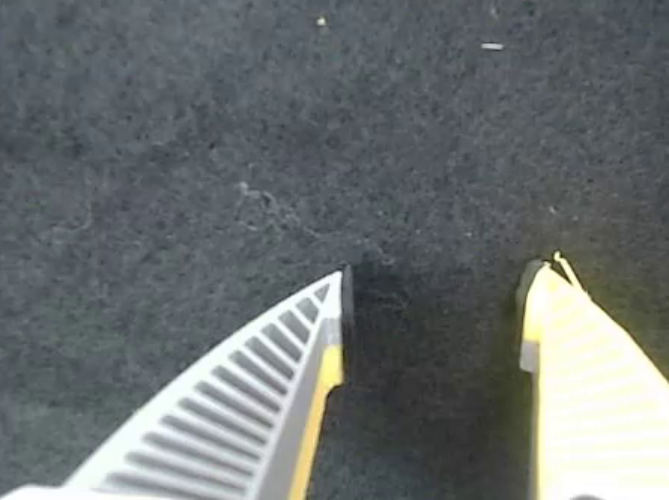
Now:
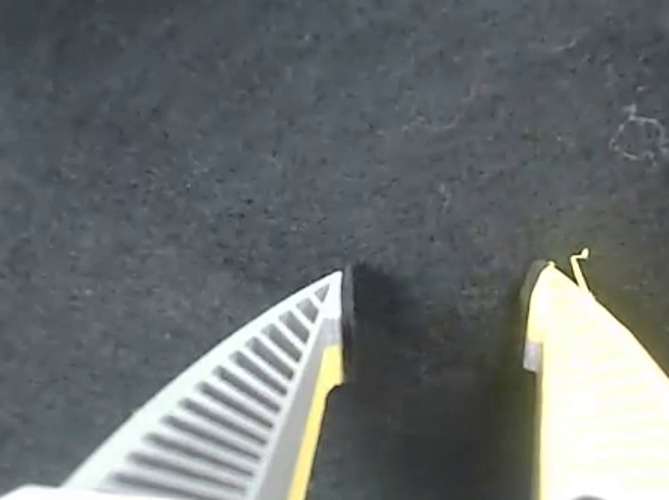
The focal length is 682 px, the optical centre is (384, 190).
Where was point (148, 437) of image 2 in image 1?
on the gripper
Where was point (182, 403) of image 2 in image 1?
on the gripper
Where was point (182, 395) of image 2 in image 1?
on the gripper
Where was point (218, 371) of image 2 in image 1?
on the gripper
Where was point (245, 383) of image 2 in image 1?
on the gripper
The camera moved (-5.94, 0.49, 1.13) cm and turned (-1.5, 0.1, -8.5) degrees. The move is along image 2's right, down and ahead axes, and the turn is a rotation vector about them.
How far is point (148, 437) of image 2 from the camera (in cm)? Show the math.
Match in image 1: it moves with the camera, so can't triangulate
Estimated depth ≈ 8.5 cm
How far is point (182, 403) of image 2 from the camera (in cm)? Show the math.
Match in image 1: it moves with the camera, so can't triangulate
Estimated depth ≈ 9.0 cm
